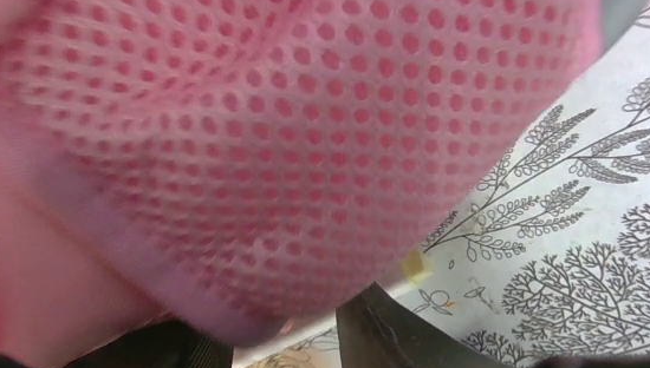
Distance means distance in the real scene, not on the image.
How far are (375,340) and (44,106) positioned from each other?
0.212 feet

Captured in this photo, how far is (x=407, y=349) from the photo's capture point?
0.08m

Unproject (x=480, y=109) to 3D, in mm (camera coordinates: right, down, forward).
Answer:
(27, -13, 91)

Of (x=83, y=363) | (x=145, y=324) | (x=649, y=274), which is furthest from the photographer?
(x=649, y=274)

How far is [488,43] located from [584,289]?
0.10m

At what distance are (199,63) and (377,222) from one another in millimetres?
41

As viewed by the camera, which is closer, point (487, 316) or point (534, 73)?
point (534, 73)

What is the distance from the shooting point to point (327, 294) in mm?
95

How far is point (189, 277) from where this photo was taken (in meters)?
0.09

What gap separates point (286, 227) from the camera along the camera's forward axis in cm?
8.5

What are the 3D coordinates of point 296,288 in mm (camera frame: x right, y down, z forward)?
(-5, 19, 91)

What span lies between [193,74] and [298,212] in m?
0.03

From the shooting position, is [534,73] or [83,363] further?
[534,73]

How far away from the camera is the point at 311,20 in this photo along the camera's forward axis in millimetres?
78

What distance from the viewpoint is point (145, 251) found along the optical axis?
0.266 feet

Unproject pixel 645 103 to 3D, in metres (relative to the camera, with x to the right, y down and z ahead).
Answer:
(0.084, -0.021, 0.140)

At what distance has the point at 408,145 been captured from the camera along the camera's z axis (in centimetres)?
8.8

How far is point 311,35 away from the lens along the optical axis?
7.8cm

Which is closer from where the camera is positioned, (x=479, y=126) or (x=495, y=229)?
(x=479, y=126)

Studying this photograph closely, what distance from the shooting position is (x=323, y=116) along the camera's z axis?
0.08 m

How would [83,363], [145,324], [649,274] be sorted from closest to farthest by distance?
[83,363] → [145,324] → [649,274]

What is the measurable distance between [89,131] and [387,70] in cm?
4.6

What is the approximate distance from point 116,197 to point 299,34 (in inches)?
1.48
